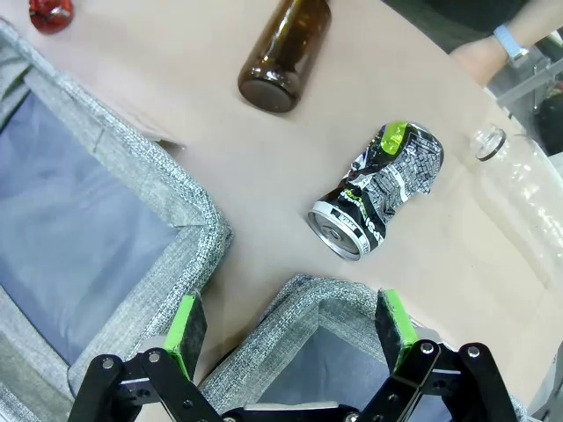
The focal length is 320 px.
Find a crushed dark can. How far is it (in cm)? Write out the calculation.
Pixel: (399, 164)
Edge pixels: (351, 164), (398, 206)
Apparent size = √((398 - 351)² + (206 - 164)²) = 63 px
Actual size ≈ 5.4 cm
Distance = focal length · actual size / apparent size = 320 · 5.4 / 63 = 27.4 cm
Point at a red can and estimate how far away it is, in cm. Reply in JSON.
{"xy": [49, 15], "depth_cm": 22.9}
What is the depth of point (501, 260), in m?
0.296
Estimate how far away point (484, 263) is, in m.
0.292
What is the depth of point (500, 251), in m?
0.298
